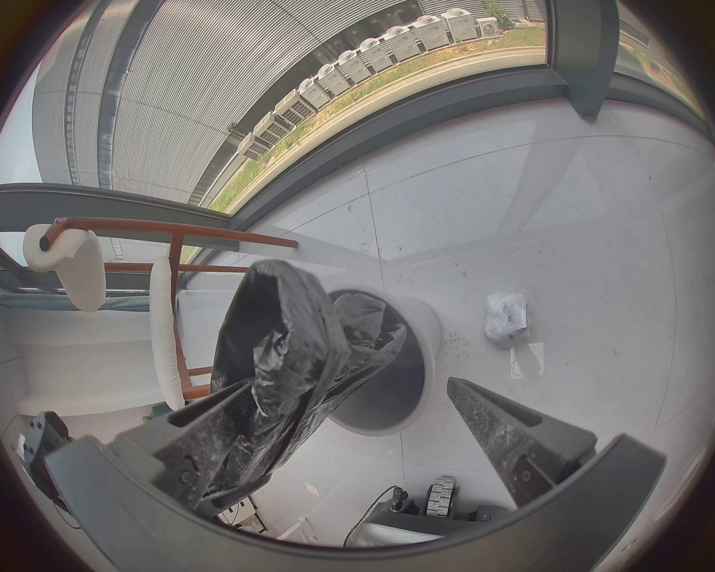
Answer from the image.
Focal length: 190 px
* **lens-to-point (446,121) distance:** 380 millimetres.
* **camera depth of point (487,167):** 344 millimetres.
* **point (324,111) depth:** 412 millimetres.
* **distance from camera to point (366,262):** 511 millimetres.
